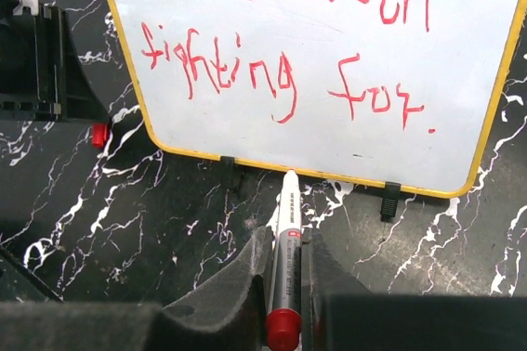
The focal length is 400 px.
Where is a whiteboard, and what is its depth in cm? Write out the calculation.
Position in the image: (319, 68)
Edge pixels: (133, 79), (504, 79)
Span in pixels = 504 - 133 = 371 px
True span ~ 29.7 cm
Distance from the camera = focal length * true span / span in pixels = 400 * 29.7 / 371 = 32.0 cm
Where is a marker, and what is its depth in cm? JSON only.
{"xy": [283, 318], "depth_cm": 9.8}
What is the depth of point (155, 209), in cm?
40.5
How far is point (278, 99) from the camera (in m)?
0.324
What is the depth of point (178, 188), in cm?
40.7
